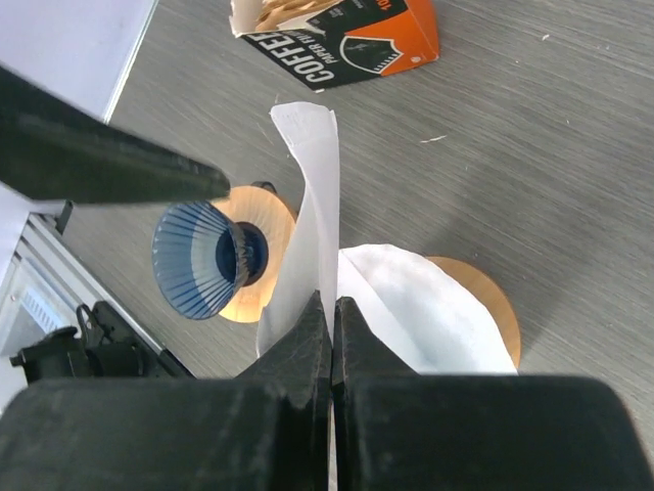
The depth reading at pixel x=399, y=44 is 37.5 centimetres.
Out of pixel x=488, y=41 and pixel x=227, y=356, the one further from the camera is pixel x=227, y=356.
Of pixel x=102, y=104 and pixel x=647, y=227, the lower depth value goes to pixel x=647, y=227.
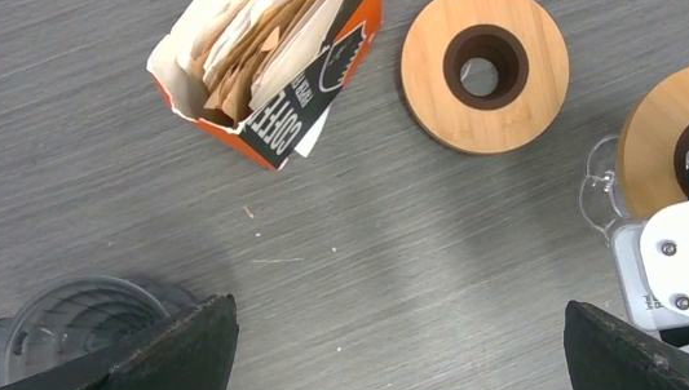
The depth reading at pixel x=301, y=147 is 41.7 centimetres.
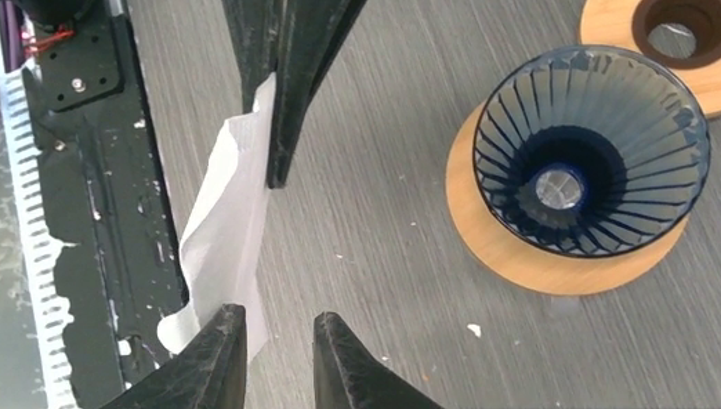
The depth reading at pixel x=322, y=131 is 45.1 centimetres.
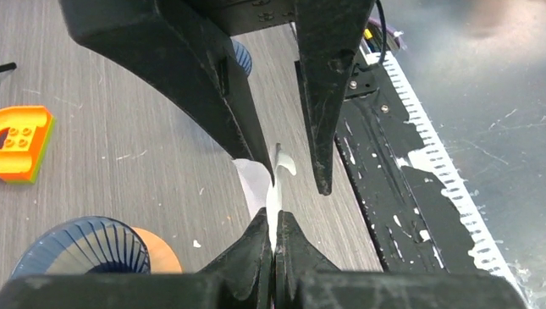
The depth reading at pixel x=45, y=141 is 47.2 centimetres.
